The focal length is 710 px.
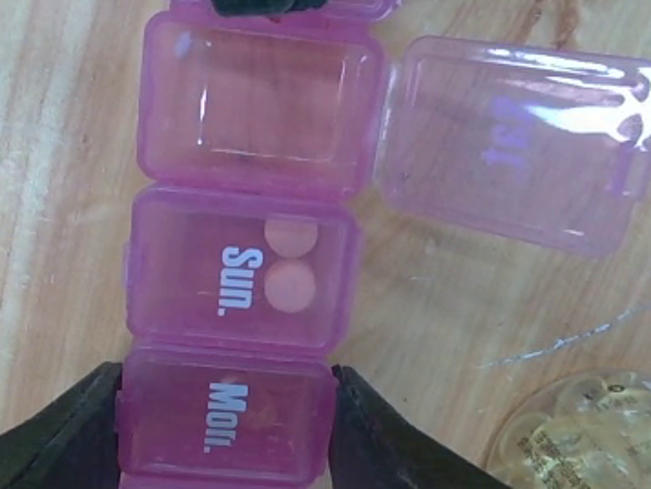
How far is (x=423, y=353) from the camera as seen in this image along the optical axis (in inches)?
6.13

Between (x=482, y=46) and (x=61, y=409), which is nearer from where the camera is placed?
(x=61, y=409)

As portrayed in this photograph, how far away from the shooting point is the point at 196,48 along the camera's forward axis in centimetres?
11.5

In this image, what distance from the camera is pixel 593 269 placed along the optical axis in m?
0.156

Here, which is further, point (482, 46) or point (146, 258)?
point (482, 46)

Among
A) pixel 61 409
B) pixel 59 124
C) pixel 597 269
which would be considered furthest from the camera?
pixel 597 269

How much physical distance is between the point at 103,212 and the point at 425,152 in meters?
0.065

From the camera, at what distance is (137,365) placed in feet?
0.405

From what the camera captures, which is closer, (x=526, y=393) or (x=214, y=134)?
(x=214, y=134)

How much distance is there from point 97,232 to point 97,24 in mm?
39

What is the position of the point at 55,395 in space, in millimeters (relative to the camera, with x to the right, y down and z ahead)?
(-58, 32, 147)

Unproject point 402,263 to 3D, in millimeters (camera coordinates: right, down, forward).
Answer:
(16, 4, 150)

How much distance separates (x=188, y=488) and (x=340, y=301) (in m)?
0.046

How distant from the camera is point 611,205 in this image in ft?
0.497

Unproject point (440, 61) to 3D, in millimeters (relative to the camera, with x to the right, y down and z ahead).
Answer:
(21, -34, 139)

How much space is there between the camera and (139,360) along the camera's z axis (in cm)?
12.3

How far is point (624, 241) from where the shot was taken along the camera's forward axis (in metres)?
0.155

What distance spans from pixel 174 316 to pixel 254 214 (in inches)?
0.90

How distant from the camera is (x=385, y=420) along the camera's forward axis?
0.362ft

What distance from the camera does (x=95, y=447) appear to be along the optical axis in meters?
0.114

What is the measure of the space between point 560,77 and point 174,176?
0.252ft

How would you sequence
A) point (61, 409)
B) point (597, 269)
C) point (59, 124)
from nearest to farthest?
point (61, 409), point (59, 124), point (597, 269)

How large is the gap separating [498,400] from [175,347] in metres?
0.077
